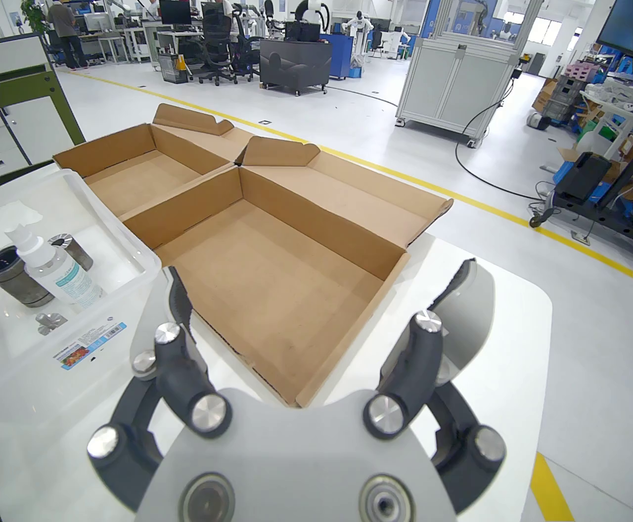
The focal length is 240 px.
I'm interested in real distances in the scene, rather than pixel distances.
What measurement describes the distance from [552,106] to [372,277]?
5.116 m

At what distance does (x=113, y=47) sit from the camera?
4.482 m

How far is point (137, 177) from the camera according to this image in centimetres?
50.6

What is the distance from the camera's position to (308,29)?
10.498 feet

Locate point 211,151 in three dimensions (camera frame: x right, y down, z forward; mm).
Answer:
(-191, -195, 459)

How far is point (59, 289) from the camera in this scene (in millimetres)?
242

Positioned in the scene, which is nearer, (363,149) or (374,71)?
(363,149)

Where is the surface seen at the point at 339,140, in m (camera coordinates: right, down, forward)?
(0.299, -1.095, 2.327)

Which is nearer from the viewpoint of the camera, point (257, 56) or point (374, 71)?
point (257, 56)

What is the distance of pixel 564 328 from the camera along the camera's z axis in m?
0.980

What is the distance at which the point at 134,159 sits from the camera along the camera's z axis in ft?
1.823

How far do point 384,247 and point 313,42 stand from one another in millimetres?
4182

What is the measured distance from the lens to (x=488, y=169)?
2.111m

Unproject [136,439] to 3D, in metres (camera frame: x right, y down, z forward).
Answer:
(-0.052, 0.056, 0.066)

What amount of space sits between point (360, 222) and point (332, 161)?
29.7cm

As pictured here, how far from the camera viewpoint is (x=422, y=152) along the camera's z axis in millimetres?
2299

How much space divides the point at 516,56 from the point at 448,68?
591mm

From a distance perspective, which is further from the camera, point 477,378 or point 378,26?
point 378,26

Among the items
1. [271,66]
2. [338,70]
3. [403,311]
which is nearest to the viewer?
[403,311]

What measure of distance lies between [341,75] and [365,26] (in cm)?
225.1

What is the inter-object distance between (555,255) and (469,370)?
1.697 meters

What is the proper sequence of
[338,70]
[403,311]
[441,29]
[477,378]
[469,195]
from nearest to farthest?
1. [477,378]
2. [403,311]
3. [469,195]
4. [441,29]
5. [338,70]

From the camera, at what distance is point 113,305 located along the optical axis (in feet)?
0.683
